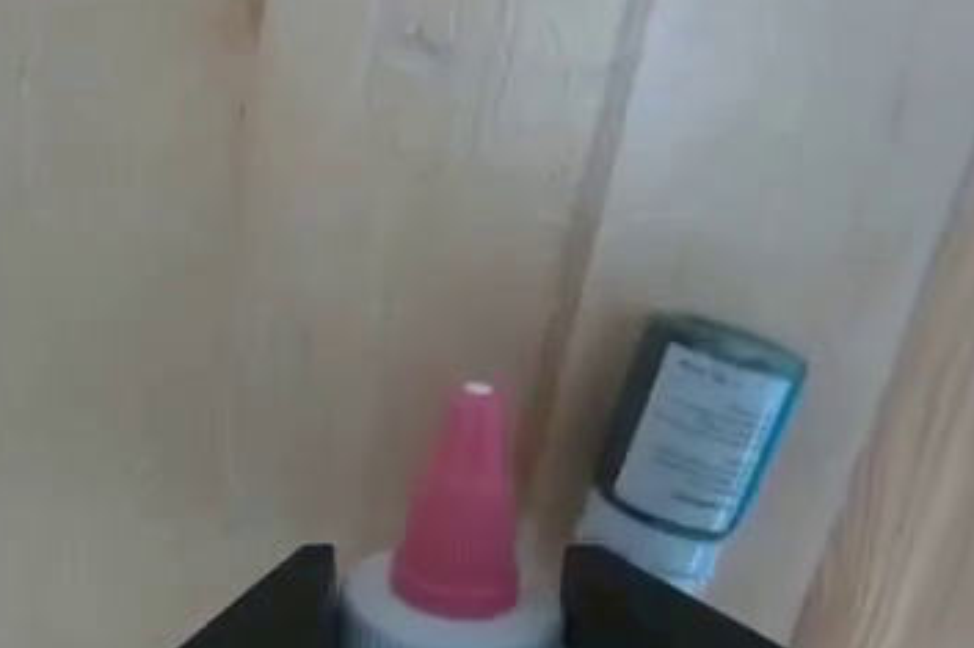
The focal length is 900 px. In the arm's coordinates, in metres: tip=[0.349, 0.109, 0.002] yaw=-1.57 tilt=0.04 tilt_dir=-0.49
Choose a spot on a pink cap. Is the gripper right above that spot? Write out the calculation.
Pink cap: at (456, 580)
Going straight down, the gripper lands at: (450, 576)
Error right in the image ≈ -0.001 m
Error up in the image ≈ 0.006 m
Image right, in the arm's axes = (cos(yaw), sin(yaw)) = (cos(-1.57), sin(-1.57)) = (0.001, -1.000)
Image up, in the arm's axes = (-sin(yaw), cos(yaw)) = (1.000, 0.001)
Move = error right × image right + error up × image up = -0.001 × (0.001, -1.000) + 0.006 × (1.000, 0.001) = (0.006, 0.001) m
New position = tip + move = (0.349, 0.109) + (0.006, 0.001) = (0.355, 0.110) m
Length of the move = √(0.006² + 0.001²) = 0.006 m
Lined up (within 0.02 m)? 0.006 < 0.02, so yes
